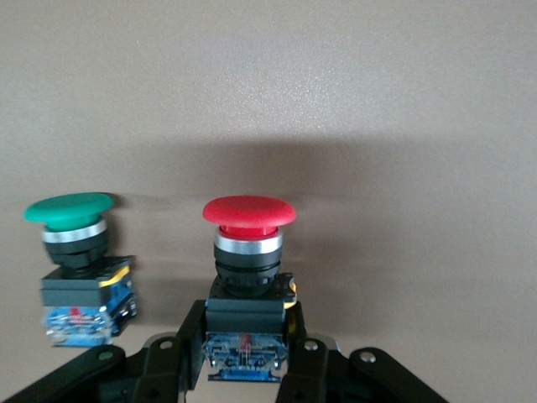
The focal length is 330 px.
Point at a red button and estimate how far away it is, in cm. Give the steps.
Position in the image: (245, 217)
Edge pixels: (204, 217), (294, 217)
Size in pixels = 294 − 204 = 90 px
Actual size ≈ 3.8 cm
Depth = focal length × actual size / size in pixels = 330 × 3.8 / 90 = 13.9 cm
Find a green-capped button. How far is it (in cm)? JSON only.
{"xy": [68, 211], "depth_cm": 15.4}
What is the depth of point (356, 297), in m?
0.180
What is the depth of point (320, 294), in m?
0.182
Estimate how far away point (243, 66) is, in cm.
16.0
